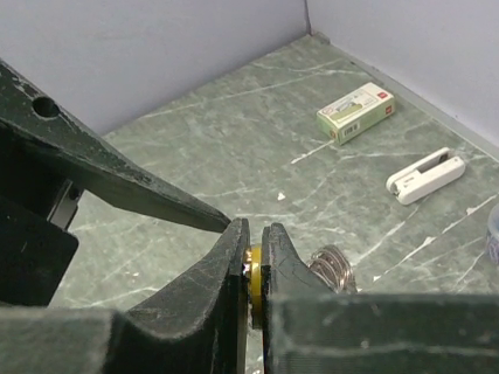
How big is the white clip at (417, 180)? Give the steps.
Physical span: about 10.4 cm
Edge pixels: (392, 194), (459, 158)
Apparent span = sqrt((459 - 392)^2 + (194 - 158)^2) = 76 px
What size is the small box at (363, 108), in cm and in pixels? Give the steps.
Physical span: about 11.9 cm
Edge pixels: (322, 132), (389, 93)
Apparent span = sqrt((389 - 322)^2 + (132 - 93)^2) = 78 px
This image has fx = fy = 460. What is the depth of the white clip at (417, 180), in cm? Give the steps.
Distance = focal length * physical span / apparent span = 460 * 10.4 / 76 = 62.9 cm
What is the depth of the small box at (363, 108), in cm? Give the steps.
Distance = focal length * physical span / apparent span = 460 * 11.9 / 78 = 70.2 cm
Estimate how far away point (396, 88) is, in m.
0.781
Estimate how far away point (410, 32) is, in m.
0.707
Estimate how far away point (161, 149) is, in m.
0.766
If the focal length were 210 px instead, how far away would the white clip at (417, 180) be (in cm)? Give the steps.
Distance = focal length * physical span / apparent span = 210 * 10.4 / 76 = 28.7 cm
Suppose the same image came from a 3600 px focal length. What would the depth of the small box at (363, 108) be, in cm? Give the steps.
Distance = focal length * physical span / apparent span = 3600 * 11.9 / 78 = 549.2 cm
